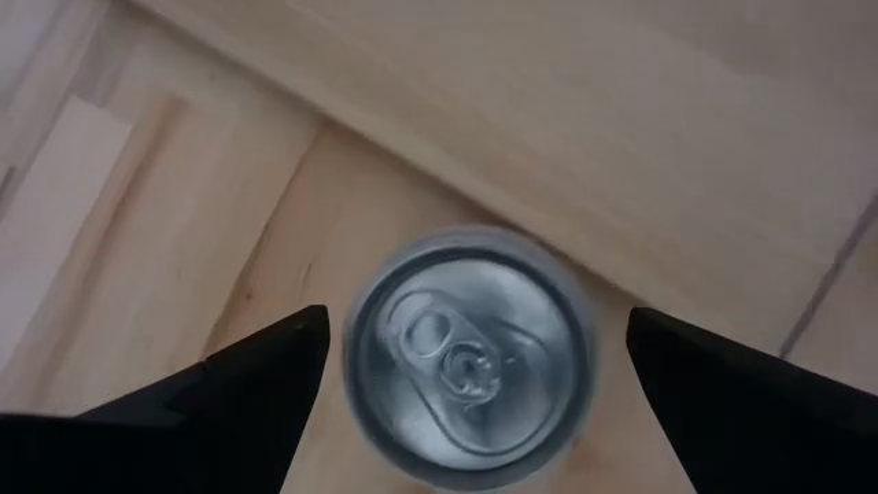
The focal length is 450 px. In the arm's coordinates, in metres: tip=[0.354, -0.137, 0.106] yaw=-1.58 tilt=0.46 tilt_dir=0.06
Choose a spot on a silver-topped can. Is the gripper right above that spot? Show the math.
Silver-topped can: at (471, 351)
Spot straight below the gripper: (483, 328)
Gap right in the image ≈ -0.003 m
Gap up in the image ≈ -0.003 m
Image right, in the arm's axes = (cos(yaw), sin(yaw)) = (cos(-1.58), sin(-1.58)) = (-0.009, -1.000)
Image up, in the arm's axes = (-sin(yaw), cos(yaw)) = (1.000, -0.009)
Move = gap right × image right + gap up × image up = -0.003 × (-0.009, -1.000) + (-0.003) × (1.000, -0.009) = (-0.003, 0.003) m
Target = tip + move = (0.354, -0.137) + (-0.003, 0.003) = (0.351, -0.134) m
Length of the move = √((-0.003)² + 0.003²) = 0.004 m
Lined up (within 0.02 m)? 0.004 < 0.02, so yes
